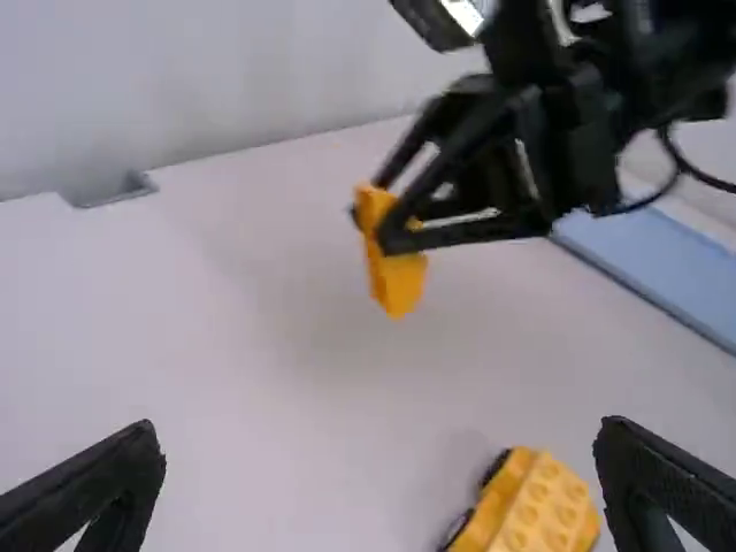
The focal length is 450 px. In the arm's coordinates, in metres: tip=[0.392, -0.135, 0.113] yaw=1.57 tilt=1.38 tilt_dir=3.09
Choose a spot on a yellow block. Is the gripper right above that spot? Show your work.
Yellow block: pixel (393, 262)
Where the gripper would land: below the picture
Offset right in the picture ≈ 0.017 m
Offset up in the picture ≈ 0.119 m
Picture right, in the arm's axes = (cos(yaw), sin(yaw)) = (cos(1.57), sin(1.57)) = (0.001, 1.000)
Picture up, in the arm's axes = (-sin(yaw), cos(yaw)) = (-1.000, 0.001)
Move = offset right × picture right + offset up × picture up = 0.017 × (0.001, 1.000) + 0.119 × (-1.000, 0.001) = (-0.119, 0.017) m
New position = tip + move = (0.392, -0.135) + (-0.119, 0.017) = (0.273, -0.118) m
Length of the move = √((-0.119)² + 0.017²) = 0.120 m
Lined up (within 0.02 m)? 0.120 ≥ 0.02, so no
